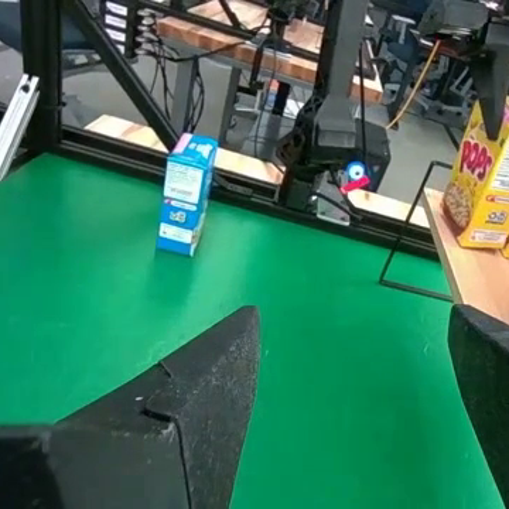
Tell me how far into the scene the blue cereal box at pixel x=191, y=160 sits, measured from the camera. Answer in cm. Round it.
48 cm
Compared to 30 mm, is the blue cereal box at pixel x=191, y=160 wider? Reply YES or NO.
YES
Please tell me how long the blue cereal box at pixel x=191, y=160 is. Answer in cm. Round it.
13 cm
